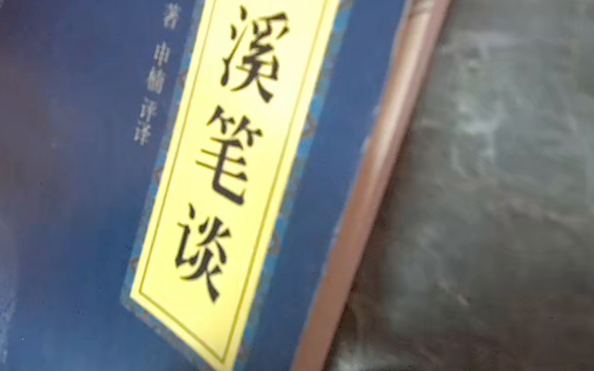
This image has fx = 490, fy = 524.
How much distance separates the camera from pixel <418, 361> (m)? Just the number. 0.095
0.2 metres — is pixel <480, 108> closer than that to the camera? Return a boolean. true
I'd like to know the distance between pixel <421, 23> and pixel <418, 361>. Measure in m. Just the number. 0.056
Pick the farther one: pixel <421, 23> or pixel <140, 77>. pixel <140, 77>
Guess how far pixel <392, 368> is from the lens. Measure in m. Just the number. 0.097
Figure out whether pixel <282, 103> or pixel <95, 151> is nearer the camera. pixel <282, 103>
